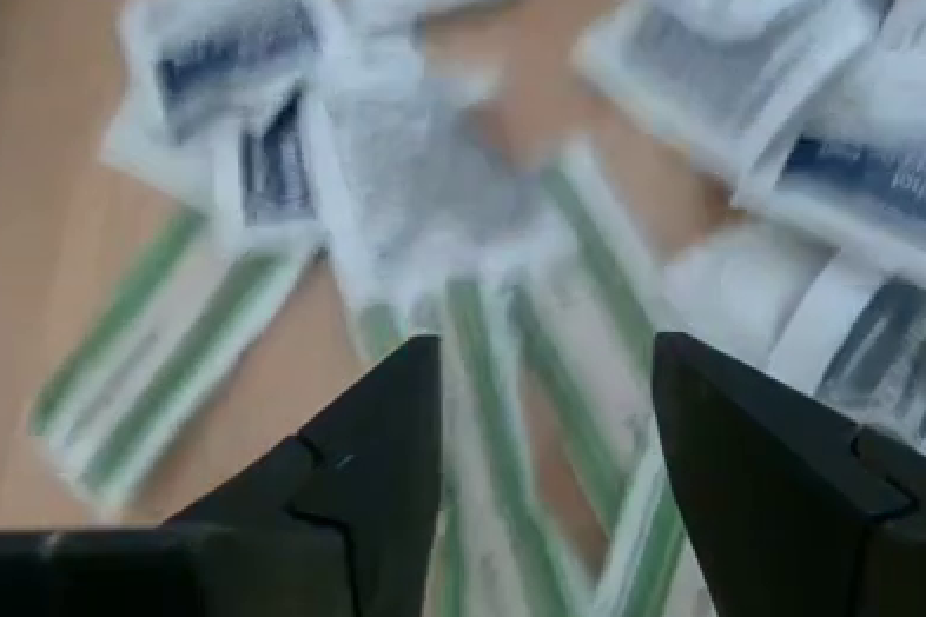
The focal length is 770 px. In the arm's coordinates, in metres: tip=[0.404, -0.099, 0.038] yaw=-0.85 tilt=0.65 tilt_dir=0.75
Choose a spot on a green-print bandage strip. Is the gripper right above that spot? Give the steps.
Green-print bandage strip: pixel (467, 304)
Going straight down, the gripper lands at: (528, 386)
Error right in the image ≈ -0.012 m
Error up in the image ≈ 0.016 m
Image right, in the arm's axes = (cos(yaw), sin(yaw)) = (cos(-0.85), sin(-0.85)) = (0.660, -0.751)
Image up, in the arm's axes = (-sin(yaw), cos(yaw)) = (0.751, 0.660)
Move = error right × image right + error up × image up = -0.012 × (0.660, -0.751) + 0.016 × (0.751, 0.660) = (0.004, 0.020) m
Goal = tip + move = (0.404, -0.099) + (0.004, 0.020) = (0.408, -0.079) m
Length of the move = √(0.004² + 0.020²) = 0.02040 m
Lined up (within 0.02 m)? 0.02040 ≥ 0.02, so no
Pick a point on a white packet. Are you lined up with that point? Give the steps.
White packet: pixel (232, 27)
Going straight down, the gripper lands at: (528, 386)
Error right in the image ≈ -0.067 m
Error up in the image ≈ 0.081 m
Image right, in the arm's axes = (cos(yaw), sin(yaw)) = (cos(-0.85), sin(-0.85)) = (0.660, -0.751)
Image up, in the arm's axes = (-sin(yaw), cos(yaw)) = (0.751, 0.660)
Move = error right × image right + error up × image up = -0.067 × (0.660, -0.751) + 0.081 × (0.751, 0.660) = (0.017, 0.104) m
Goal = tip + move = (0.404, -0.099) + (0.017, 0.104) = (0.421, 0.005) m
Length of the move = √(0.017² + 0.104²) = 0.105 m
Lined up (within 0.02 m)? 0.105 ≥ 0.02, so no
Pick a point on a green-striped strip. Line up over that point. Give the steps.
Green-striped strip: pixel (137, 288)
Going straight down, the gripper lands at: (528, 386)
Error right in the image ≈ -0.081 m
Error up in the image ≈ 0.020 m
Image right, in the arm's axes = (cos(yaw), sin(yaw)) = (cos(-0.85), sin(-0.85)) = (0.660, -0.751)
Image up, in the arm's axes = (-sin(yaw), cos(yaw)) = (0.751, 0.660)
Move = error right × image right + error up × image up = -0.081 × (0.660, -0.751) + 0.020 × (0.751, 0.660) = (-0.038, 0.074) m
Goal = tip + move = (0.404, -0.099) + (-0.038, 0.074) = (0.366, -0.025) m
Length of the move = √((-0.038)² + 0.074²) = 0.083 m
Lined up to begin with (within 0.02 m)? 0.083 ≥ 0.02, so no
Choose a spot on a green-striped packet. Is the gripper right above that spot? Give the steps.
Green-striped packet: pixel (199, 297)
Going straight down, the gripper lands at: (528, 386)
Error right in the image ≈ -0.067 m
Error up in the image ≈ 0.018 m
Image right, in the arm's axes = (cos(yaw), sin(yaw)) = (cos(-0.85), sin(-0.85)) = (0.660, -0.751)
Image up, in the arm's axes = (-sin(yaw), cos(yaw)) = (0.751, 0.660)
Move = error right × image right + error up × image up = -0.067 × (0.660, -0.751) + 0.018 × (0.751, 0.660) = (-0.031, 0.062) m
Goal = tip + move = (0.404, -0.099) + (-0.031, 0.062) = (0.373, -0.037) m
Length of the move = √((-0.031)² + 0.062²) = 0.069 m
Lined up (within 0.02 m)? 0.069 ≥ 0.02, so no
